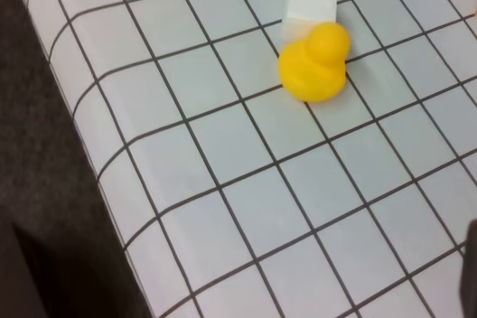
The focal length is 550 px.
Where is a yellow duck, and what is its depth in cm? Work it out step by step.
Location: (312, 62)
Edge pixels: (314, 27), (314, 101)
Apparent size = 101 - 27 = 74 px
True size ~ 4.7 cm
Depth = focal length * true size / apparent size = 550 * 4.7 / 74 = 34.9 cm
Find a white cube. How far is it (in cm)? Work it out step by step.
Location: (310, 4)
Edge pixels: (285, 10), (335, 19)
Apparent size = sqrt((335 - 285)**2 + (19 - 10)**2) = 51 px
True size ~ 3.4 cm
Depth = focal length * true size / apparent size = 550 * 3.4 / 51 = 36.7 cm
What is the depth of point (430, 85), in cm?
39.1
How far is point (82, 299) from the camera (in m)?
0.93
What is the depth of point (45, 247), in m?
0.95
